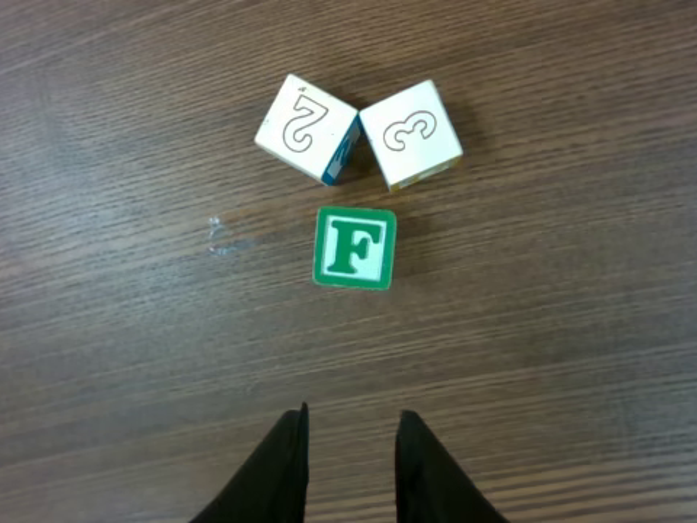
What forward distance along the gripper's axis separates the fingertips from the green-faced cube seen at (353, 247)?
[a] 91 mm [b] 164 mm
[a] 91 mm
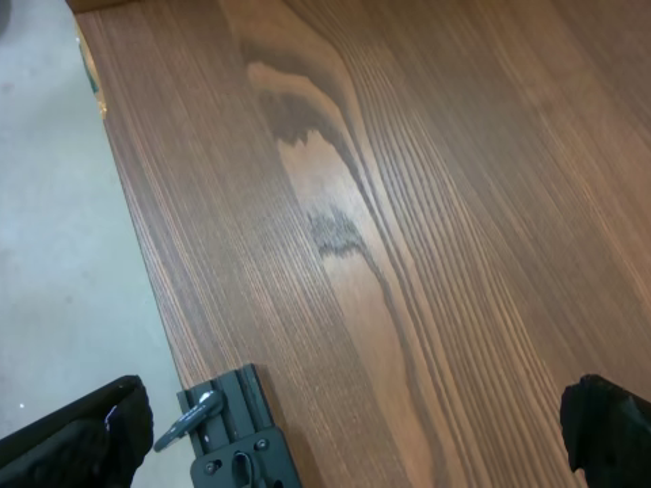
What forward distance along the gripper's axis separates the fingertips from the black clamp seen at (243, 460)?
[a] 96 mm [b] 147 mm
[b] 147 mm
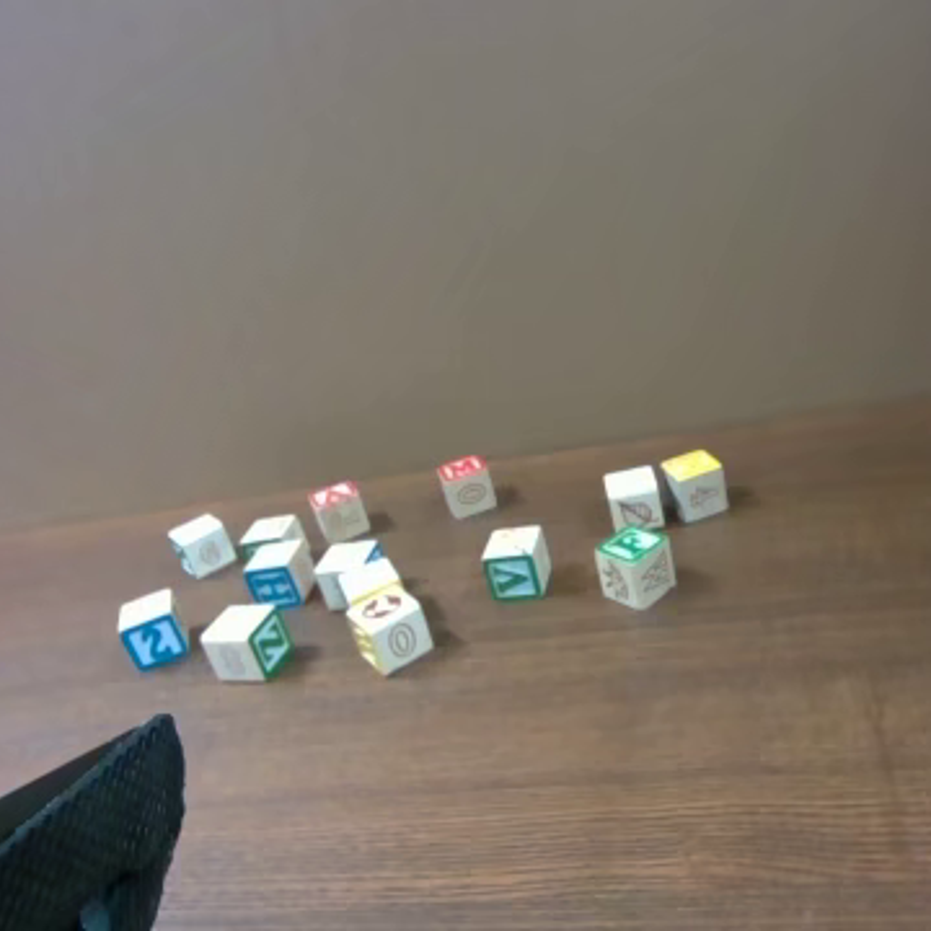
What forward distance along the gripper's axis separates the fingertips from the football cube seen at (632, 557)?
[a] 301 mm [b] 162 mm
[a] 301 mm
